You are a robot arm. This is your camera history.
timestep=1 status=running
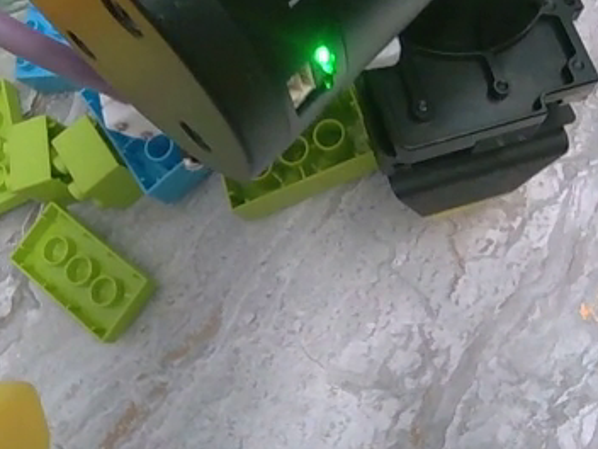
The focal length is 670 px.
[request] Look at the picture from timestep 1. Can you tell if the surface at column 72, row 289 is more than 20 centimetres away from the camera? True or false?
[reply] true
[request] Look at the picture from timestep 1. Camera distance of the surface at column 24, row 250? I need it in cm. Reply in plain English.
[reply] The depth of the surface at column 24, row 250 is 31 centimetres.
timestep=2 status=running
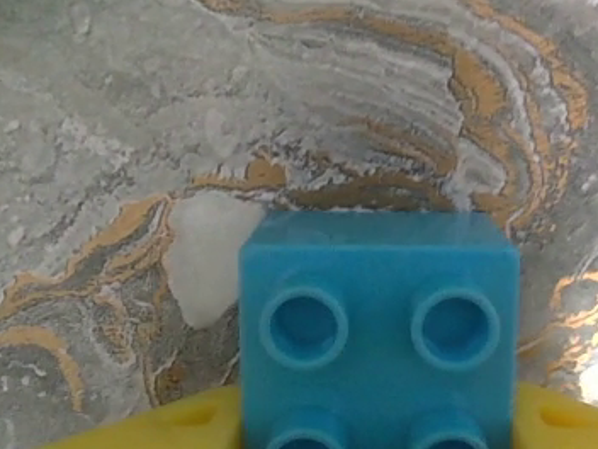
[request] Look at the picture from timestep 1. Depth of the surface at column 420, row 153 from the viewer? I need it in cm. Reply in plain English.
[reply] The range from the camera to the surface at column 420, row 153 is 18 centimetres.
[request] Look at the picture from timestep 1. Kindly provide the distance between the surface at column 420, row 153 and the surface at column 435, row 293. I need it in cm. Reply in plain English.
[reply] The distance separating the surface at column 420, row 153 and the surface at column 435, row 293 is roughly 10 centimetres.
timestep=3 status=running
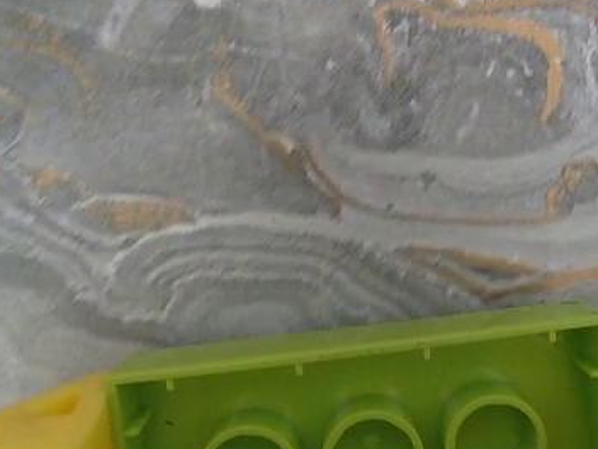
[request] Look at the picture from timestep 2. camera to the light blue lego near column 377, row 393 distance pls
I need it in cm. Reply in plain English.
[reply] Along the camera's viewing axis, the light blue lego near column 377, row 393 is 8 centimetres out.
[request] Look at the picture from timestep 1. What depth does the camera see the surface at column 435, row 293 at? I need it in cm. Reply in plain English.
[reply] The surface at column 435, row 293 sits 26 centimetres from the camera.
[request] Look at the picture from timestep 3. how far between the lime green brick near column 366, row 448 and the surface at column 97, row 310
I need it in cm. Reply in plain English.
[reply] In the real scene, the lime green brick near column 366, row 448 and the surface at column 97, row 310 are separated by 4 centimetres, point to point.
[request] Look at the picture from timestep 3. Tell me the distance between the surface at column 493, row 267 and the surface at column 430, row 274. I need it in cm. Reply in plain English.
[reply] Measured in 3D, the distance from the surface at column 493, row 267 to the surface at column 430, row 274 is 1 centimetre.
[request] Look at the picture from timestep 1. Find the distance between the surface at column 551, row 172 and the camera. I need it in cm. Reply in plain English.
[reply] In camera coordinates, the surface at column 551, row 172 has a depth of 26 centimetres.
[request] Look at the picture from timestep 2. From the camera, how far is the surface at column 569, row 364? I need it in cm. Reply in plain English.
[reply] The surface at column 569, row 364 lies at roughly 10 centimetres from the camera.
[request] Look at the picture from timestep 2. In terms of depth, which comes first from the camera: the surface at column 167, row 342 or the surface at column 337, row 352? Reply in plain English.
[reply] Of the surface at column 337, row 352 and the surface at column 167, row 342, the one nearer the lens is the surface at column 337, row 352.
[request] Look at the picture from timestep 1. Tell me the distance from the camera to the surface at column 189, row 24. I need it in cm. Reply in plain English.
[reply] The surface at column 189, row 24 appears at a camera distance of 7 centimetres.
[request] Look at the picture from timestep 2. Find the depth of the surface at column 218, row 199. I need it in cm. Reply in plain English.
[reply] Seen from the camera, the surface at column 218, row 199 lies at a depth of 9 centimetres.
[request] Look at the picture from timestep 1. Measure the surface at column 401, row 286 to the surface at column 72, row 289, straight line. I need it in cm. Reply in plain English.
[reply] A straight line from the surface at column 401, row 286 to the surface at column 72, row 289 would be 14 centimetres long.
